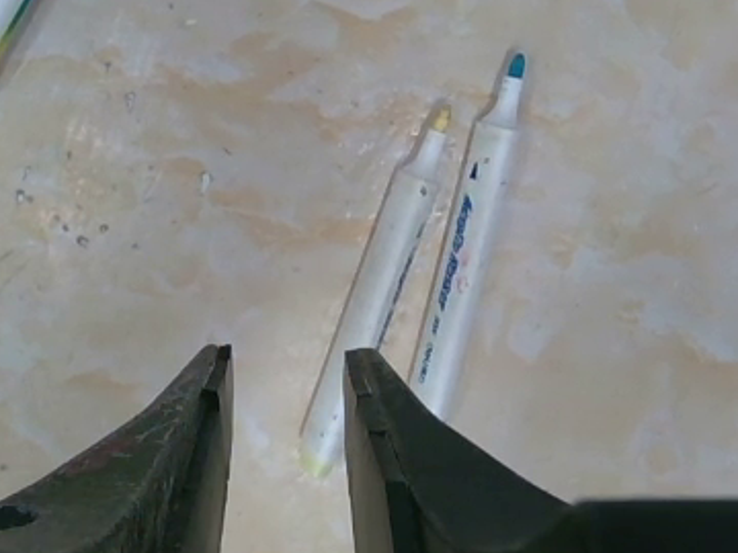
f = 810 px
From this vantage point, how far off is the spot at (634, 381) (mm)? Just the number.
250

Please tell me the depth of the spot at (25, 191) as seen from the camera. (Unit: mm) Just the number.
218

Work out how far the spot at (226, 539) is from the camera's viewpoint. (Unit: mm) Just the number.
252

Along the viewing direction, how far away is the spot at (499, 263) (mm)? Just the number.
236

Based on this photo, what's the distance between the spot at (634, 381) and the spot at (244, 230) (mm)? Just the number.
126

At what distance from the camera does the spot at (173, 334) appear (mm)? Just the number.
233

What is the depth value of the spot at (244, 230) (mm)? Just the number.
227

